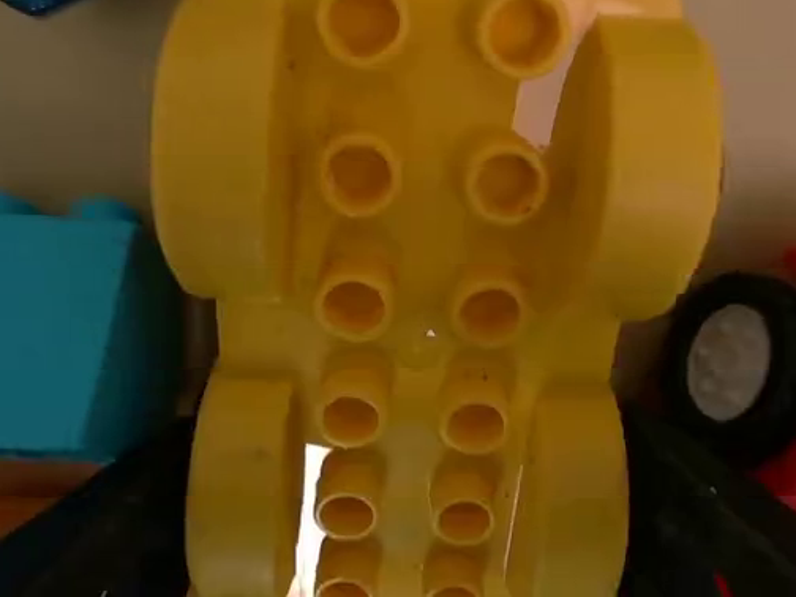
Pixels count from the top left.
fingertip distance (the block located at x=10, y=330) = 0.058 meters
